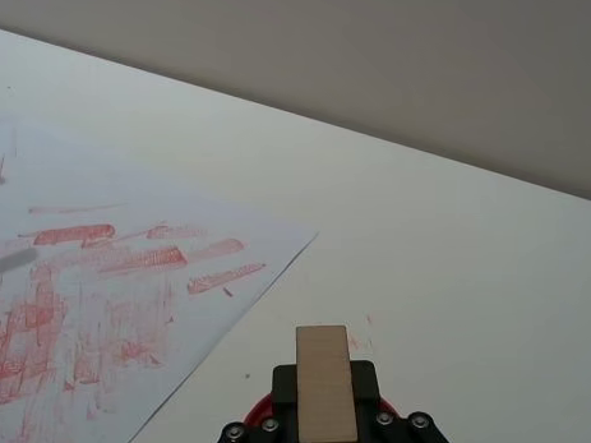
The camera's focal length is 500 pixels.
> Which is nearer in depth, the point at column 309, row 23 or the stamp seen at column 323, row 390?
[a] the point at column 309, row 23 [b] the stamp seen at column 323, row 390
[b] the stamp seen at column 323, row 390
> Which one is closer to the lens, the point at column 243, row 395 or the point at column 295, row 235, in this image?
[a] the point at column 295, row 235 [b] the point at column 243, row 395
[b] the point at column 243, row 395
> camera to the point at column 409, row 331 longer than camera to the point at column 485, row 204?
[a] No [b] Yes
[a] No
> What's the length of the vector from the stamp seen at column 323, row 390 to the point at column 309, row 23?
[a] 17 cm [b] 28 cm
[b] 28 cm
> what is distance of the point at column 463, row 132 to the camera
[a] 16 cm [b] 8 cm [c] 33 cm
[c] 33 cm
